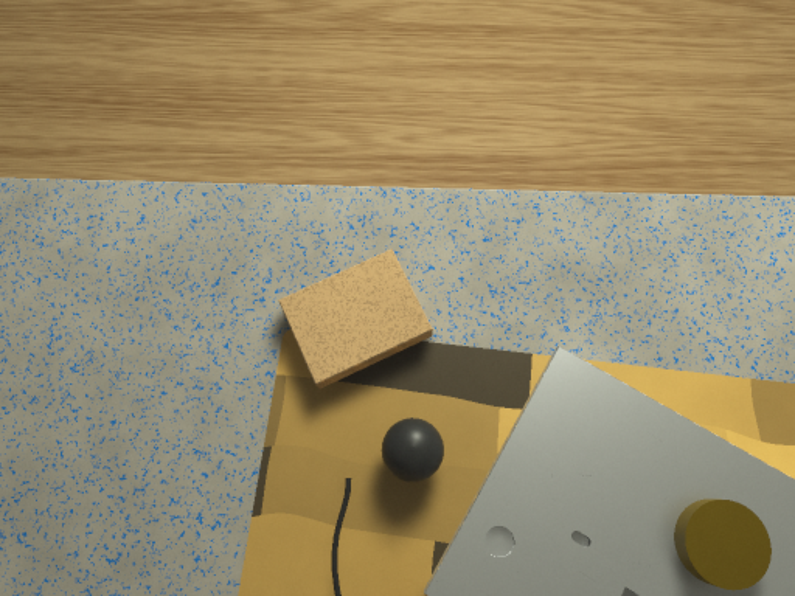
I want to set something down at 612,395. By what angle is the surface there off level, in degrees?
About 0 deg.
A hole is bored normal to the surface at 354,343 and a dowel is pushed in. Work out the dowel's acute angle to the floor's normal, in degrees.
About 0 deg.
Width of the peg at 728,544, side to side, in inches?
About 2 inches.
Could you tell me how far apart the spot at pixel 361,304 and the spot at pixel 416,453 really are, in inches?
About 4 inches.
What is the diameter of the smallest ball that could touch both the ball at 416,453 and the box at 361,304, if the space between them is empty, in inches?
About 2 inches.
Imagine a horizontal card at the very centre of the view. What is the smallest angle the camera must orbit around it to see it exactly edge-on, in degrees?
About 74 deg.
